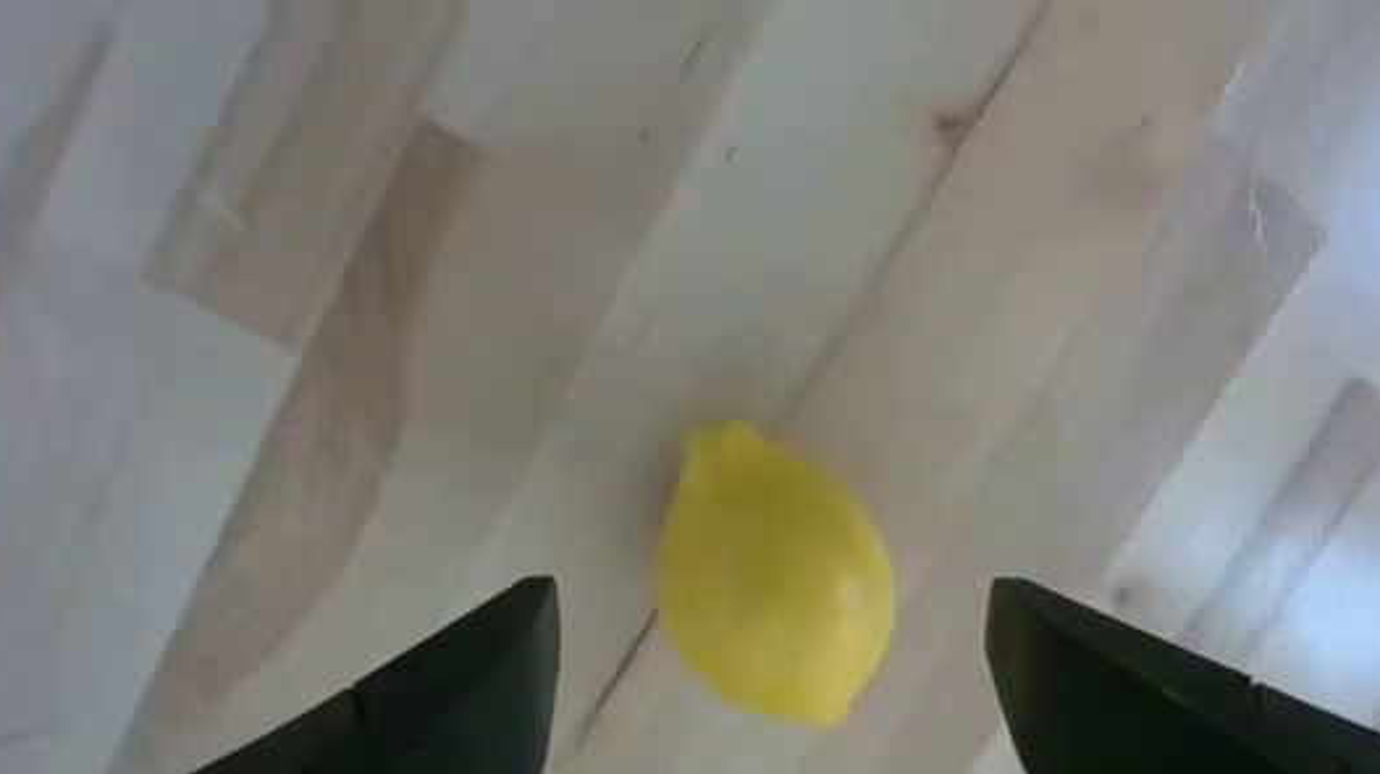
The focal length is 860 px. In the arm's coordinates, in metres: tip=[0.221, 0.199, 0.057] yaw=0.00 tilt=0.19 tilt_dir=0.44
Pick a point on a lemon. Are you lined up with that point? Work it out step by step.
Lemon: pixel (775, 575)
Spot straight below the gripper: (737, 513)
Gap right in the image ≈ 0.006 m
Gap up in the image ≈ -0.010 m
Image right, in the arm's axes = (cos(yaw), sin(yaw)) = (cos(0.00), sin(0.00)) = (1.000, 0.000)
Image up, in the arm's axes = (-sin(yaw), cos(yaw)) = (0.000, 1.000)
Move = gap right · image right + gap up · image up = 0.006 · (1.000, 0.000) + (-0.010) · (0.000, 1.000) = (0.006, -0.010) m
Target = tip + move = (0.221, 0.199) + (0.006, -0.010) = (0.227, 0.189) m
Distance to move = √(0.006² + (-0.010)²) = 0.012 m
Lined up (within 0.02 m)? 0.012 < 0.02, so yes
